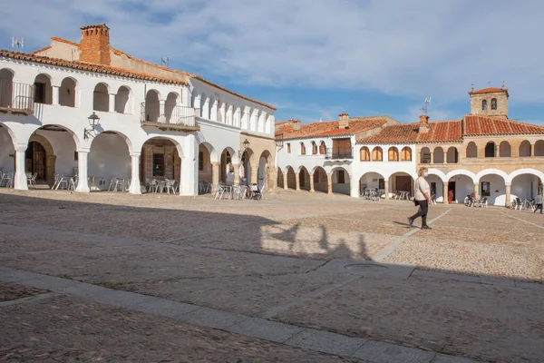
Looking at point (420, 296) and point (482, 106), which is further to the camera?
point (482, 106)

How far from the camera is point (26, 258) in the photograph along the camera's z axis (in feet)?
22.4

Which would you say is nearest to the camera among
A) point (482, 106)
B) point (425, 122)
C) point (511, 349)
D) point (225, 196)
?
point (511, 349)

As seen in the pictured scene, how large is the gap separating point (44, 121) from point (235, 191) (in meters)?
9.42

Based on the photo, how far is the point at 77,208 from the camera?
14.7 metres

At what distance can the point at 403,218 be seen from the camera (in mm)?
16703

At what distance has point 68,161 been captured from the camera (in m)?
24.8

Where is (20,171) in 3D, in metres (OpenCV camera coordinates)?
(-10.91, -0.41, 20.47)

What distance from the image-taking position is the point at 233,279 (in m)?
6.09

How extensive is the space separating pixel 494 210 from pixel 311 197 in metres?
12.4

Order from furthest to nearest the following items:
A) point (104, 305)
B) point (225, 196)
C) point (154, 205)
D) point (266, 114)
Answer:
point (266, 114), point (225, 196), point (154, 205), point (104, 305)

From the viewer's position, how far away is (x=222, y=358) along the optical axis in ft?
11.1

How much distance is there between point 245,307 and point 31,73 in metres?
20.0

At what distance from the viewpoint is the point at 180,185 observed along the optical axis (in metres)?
25.9

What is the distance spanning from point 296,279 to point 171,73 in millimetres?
21488

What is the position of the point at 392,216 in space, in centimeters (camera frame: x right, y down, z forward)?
(444, 129, 1744)

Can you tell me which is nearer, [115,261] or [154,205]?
[115,261]

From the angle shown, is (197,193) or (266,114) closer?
(197,193)

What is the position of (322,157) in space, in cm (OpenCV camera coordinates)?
(469, -224, 4400)

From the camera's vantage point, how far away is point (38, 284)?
5.29 meters

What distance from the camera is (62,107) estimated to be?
21.6 metres

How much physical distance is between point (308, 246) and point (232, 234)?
1.94 meters

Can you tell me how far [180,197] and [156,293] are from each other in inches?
725
